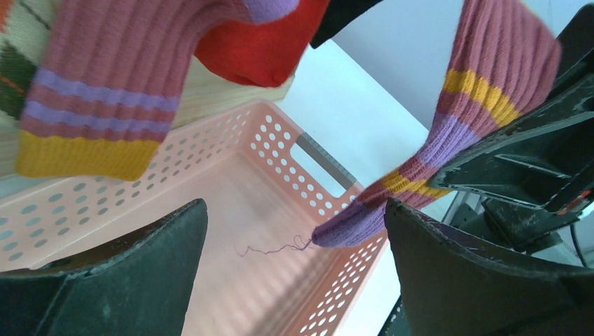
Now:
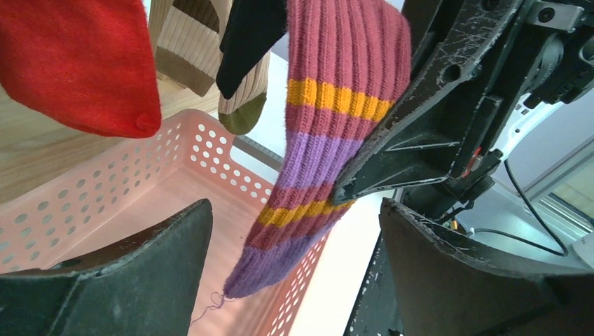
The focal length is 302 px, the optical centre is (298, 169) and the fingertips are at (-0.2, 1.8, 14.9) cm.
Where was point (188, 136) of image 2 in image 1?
[253, 124]
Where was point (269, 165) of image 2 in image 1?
[327, 171]
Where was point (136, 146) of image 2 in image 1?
[207, 127]
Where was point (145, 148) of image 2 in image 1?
[214, 129]
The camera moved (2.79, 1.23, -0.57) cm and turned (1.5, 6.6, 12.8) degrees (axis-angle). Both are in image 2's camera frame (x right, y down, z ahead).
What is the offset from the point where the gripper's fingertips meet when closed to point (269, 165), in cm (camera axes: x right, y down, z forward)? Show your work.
Same point in image 1: (327, 171)
Lens distortion: small
Without the rotation = (327, 171) rotated by (-1.5, -6.6, -12.8) degrees = (293, 176)
Shift in x = 293 - 269 = 24 px
Pixels from centre = 293 - 298 = -5 px
Depth = (focal length * move right - pixels from centre * move ahead) / shift = (302 * 2.79 - (-5) * (-0.57)) / 24 = (842.58 - 2.85) / 24 = 839.73 / 24 = 35.0 cm
Right of the camera = (x - centre x) * depth / focal length = (269 - 298) * 35.0 / 302 = -3.4 cm
Down from the camera = (y - centre y) * depth / focal length = (165 - 169) * 35.0 / 302 = -0.5 cm
Offset = (right, down, depth) - fingertips = (-3.4, -0.5, 35.0) - (-0.2, 1.8, 14.9) = (-3.2, -2.3, 20.1) cm
Is that point where the fingertips would close? no
